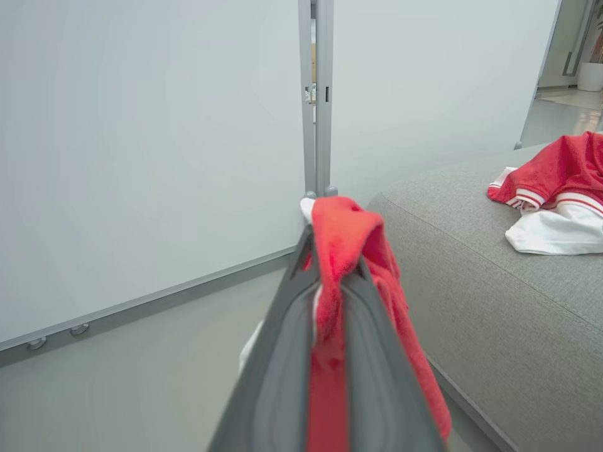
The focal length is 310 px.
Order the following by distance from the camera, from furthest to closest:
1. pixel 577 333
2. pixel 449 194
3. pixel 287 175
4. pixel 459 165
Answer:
1. pixel 287 175
2. pixel 459 165
3. pixel 449 194
4. pixel 577 333

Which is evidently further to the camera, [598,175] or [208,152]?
[208,152]

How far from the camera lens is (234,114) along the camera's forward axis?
64.3 centimetres

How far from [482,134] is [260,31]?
0.877 m

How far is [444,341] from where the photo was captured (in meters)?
0.462

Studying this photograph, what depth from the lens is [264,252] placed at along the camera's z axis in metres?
0.835

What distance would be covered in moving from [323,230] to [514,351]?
0.406m

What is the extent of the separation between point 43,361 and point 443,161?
1211 mm

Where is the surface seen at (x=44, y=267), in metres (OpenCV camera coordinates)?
(-0.491, 0.080, 0.601)

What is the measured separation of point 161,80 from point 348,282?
2.015 ft

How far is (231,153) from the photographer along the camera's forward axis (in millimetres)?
676

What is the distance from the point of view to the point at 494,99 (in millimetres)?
1016

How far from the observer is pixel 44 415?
0.574 m

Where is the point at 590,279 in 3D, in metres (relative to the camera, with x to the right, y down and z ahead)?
(0.338, 0.064, 0.334)

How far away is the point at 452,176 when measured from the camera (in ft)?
1.891

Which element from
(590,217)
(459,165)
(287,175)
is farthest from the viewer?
(287,175)

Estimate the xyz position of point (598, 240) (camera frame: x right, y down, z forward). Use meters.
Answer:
(0.359, 0.019, 0.343)

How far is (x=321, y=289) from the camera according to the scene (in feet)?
0.253

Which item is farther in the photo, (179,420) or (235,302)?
(235,302)

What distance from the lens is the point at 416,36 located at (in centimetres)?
75.9

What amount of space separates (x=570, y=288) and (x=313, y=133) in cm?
58.6

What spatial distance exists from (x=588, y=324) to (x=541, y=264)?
83 millimetres
